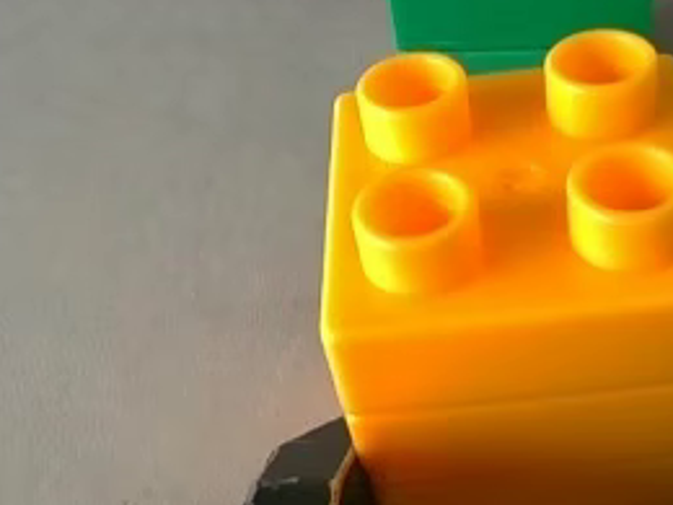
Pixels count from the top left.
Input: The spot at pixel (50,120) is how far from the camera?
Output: 0.169 m
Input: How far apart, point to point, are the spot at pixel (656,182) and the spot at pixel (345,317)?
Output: 0.026 m
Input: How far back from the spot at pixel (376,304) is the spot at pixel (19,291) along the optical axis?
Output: 0.065 m
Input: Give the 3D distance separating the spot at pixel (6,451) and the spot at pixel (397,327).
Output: 0.067 m
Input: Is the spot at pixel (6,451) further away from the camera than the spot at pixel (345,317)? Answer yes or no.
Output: Yes
